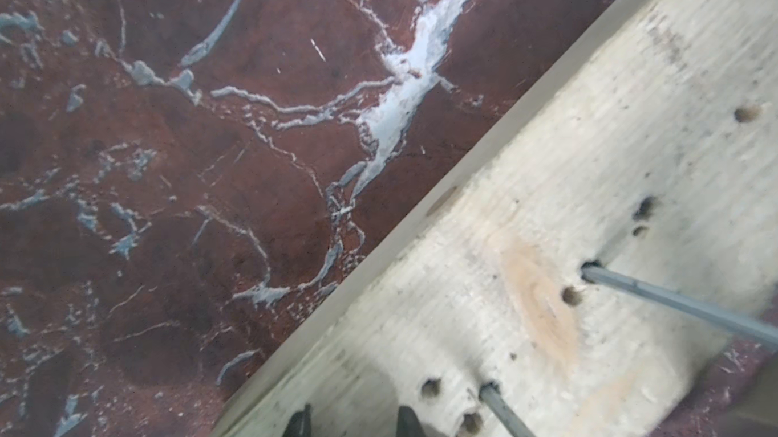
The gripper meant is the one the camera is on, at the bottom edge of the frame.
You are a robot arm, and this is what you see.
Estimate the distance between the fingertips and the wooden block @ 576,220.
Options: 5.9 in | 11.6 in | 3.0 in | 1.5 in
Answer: 3.0 in
